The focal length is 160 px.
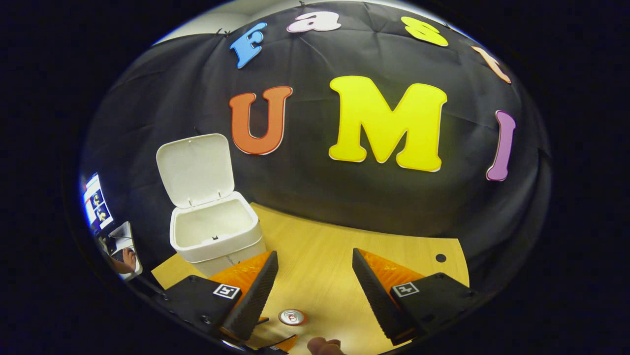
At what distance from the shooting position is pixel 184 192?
0.996 ft

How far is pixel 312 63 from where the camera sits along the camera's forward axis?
405 millimetres

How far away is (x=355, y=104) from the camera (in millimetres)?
414

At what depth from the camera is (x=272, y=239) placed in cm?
57.5

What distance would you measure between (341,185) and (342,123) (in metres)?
0.23

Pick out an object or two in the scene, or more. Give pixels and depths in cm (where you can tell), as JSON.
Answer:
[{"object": "can", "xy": [292, 317]}, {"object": "bin", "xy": [211, 231], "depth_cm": 39.4}]

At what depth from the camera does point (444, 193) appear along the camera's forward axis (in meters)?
0.41

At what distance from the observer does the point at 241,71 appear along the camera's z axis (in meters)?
0.50

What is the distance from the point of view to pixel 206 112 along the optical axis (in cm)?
62.0

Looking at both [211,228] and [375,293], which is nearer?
[375,293]

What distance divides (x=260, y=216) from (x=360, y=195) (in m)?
0.48

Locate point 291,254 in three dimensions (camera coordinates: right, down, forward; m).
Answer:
(-0.093, 0.287, 0.503)

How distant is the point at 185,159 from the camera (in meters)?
0.28

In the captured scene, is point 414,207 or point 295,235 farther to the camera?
point 295,235

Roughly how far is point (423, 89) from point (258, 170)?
27.90 inches

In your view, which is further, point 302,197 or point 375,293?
point 302,197

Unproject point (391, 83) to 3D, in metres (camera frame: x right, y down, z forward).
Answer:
(0.225, -0.344, 0.351)

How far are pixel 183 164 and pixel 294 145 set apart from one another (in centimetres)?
37.2
